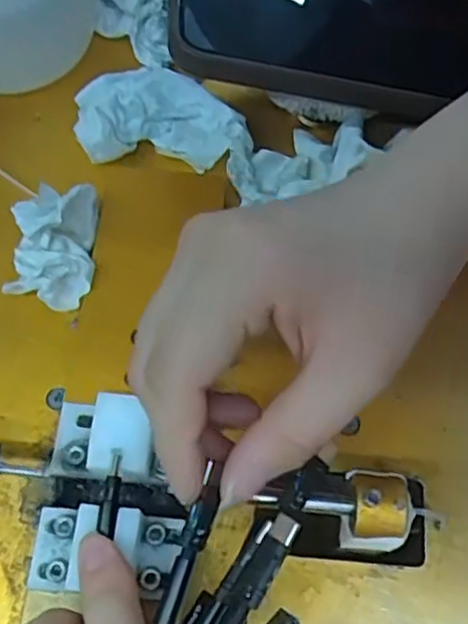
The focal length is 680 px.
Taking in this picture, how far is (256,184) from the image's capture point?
0.962ft

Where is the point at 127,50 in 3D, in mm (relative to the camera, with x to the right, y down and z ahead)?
(-52, -127, 331)

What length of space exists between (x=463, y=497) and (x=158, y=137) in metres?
0.194

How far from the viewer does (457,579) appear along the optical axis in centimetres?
23.5

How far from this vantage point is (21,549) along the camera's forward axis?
0.780 feet

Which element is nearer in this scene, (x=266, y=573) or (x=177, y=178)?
(x=266, y=573)

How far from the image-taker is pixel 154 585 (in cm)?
21.8

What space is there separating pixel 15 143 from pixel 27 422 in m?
0.130

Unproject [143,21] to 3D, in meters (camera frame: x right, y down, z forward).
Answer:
(-0.043, -0.138, 0.326)

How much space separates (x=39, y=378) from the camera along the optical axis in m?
0.267

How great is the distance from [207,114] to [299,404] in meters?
0.161

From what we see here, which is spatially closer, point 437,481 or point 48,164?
point 437,481

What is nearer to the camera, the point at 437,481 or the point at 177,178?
the point at 437,481

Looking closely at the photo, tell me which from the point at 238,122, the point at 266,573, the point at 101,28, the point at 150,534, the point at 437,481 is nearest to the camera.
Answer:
the point at 266,573

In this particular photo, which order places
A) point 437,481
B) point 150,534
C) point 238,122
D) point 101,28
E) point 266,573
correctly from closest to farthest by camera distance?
point 266,573 < point 150,534 < point 437,481 < point 238,122 < point 101,28

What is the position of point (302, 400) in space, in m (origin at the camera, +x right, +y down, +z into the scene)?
(0.019, 0.024, 0.184)

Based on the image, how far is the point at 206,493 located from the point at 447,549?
10.0 cm

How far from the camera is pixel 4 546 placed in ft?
0.783

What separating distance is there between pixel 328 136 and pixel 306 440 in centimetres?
17.3

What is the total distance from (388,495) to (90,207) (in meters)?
0.163

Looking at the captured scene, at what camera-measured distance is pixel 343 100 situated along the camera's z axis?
11.49 inches

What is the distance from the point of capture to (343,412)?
184mm

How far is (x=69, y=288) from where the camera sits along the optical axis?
0.891ft
